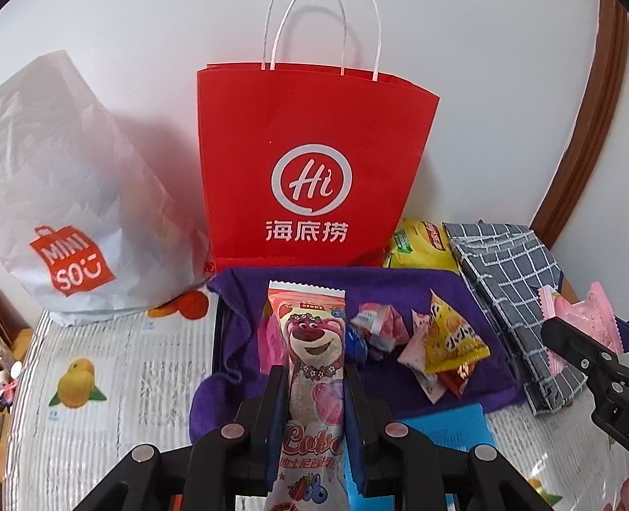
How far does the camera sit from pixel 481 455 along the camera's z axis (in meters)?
0.054

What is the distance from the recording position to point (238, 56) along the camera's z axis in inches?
11.38

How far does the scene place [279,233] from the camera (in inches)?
13.61

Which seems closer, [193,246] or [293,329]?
[293,329]

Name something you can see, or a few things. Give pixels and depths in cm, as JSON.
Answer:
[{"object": "purple cloth", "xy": [384, 292], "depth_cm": 39.4}, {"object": "red paper bag", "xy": [313, 167], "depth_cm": 29.7}, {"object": "long Lotso bear snack packet", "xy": [313, 397], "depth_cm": 9.6}]

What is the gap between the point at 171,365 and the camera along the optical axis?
28.1 cm

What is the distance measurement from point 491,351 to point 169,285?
406mm

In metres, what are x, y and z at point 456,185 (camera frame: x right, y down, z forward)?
(0.253, -0.133, 0.480)

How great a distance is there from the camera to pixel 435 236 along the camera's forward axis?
18.20 inches

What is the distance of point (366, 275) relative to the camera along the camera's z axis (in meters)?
0.389

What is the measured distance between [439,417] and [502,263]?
13.81 inches

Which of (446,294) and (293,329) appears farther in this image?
(446,294)

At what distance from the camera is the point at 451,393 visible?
0.286 meters

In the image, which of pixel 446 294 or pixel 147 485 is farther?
pixel 446 294

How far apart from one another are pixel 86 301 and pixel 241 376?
21.5cm

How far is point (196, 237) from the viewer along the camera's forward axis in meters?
0.371

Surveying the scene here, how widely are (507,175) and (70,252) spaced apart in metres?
0.699

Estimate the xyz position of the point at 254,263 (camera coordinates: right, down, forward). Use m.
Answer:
(-0.075, 0.010, 0.366)
